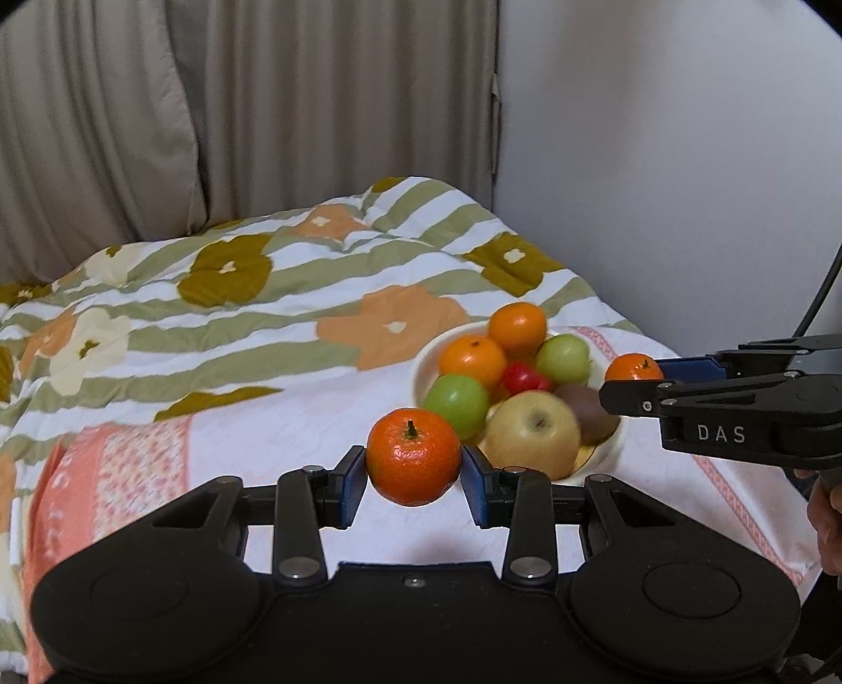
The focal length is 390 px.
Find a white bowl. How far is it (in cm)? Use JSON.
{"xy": [594, 459], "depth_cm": 29.4}
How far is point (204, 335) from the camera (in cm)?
72.5
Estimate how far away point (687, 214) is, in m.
0.688
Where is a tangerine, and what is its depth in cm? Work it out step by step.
Location: (413, 456)
Edges: (413, 408), (413, 506)
Span in pixels = 506 - 408 = 98 px
True span ~ 3.7 cm
Depth = focal length * true span / span in pixels = 390 * 3.7 / 98 = 14.7 cm
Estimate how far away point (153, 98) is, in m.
0.693
